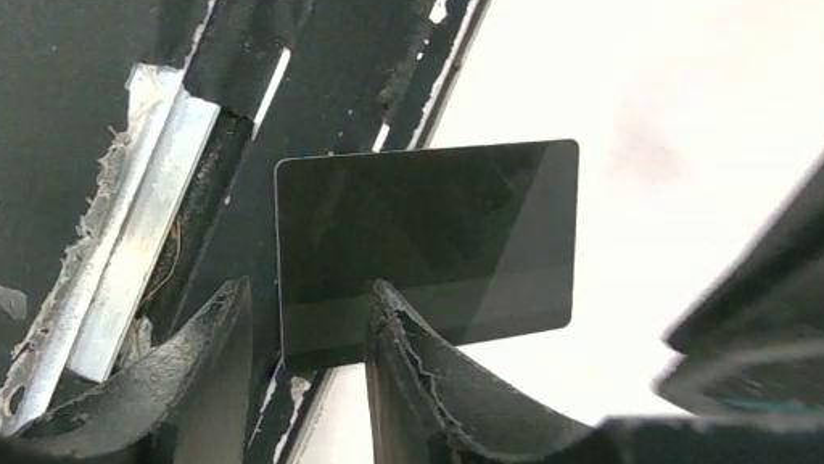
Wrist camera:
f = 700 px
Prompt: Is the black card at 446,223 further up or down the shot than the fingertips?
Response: up

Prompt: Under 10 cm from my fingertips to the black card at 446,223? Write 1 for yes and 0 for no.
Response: 1

